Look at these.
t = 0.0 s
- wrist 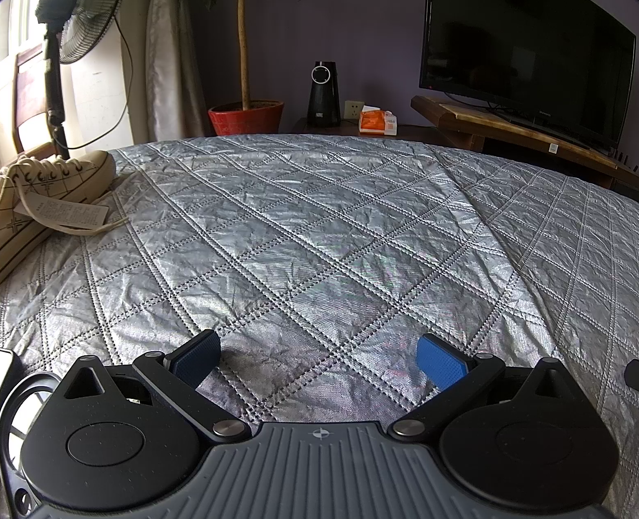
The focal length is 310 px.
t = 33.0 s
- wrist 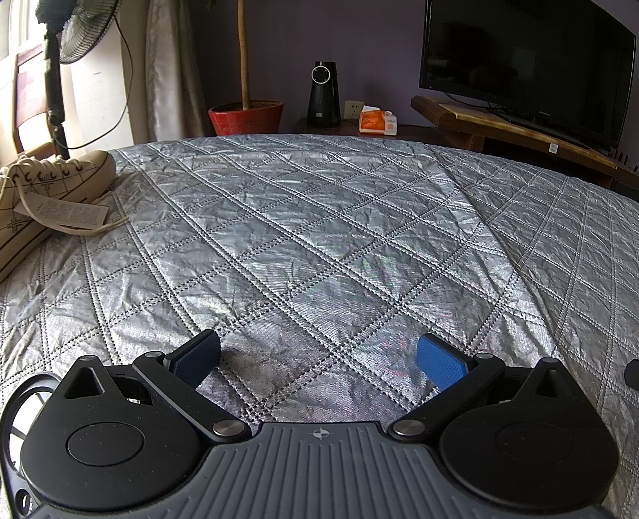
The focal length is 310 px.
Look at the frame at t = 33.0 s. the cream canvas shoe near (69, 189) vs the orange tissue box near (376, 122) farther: The orange tissue box
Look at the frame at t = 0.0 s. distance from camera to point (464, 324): 16.8 cm
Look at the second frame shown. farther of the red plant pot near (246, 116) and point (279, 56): Point (279, 56)
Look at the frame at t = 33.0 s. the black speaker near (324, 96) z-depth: 99.2 cm
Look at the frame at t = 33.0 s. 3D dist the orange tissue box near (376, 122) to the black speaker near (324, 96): 21.2 cm
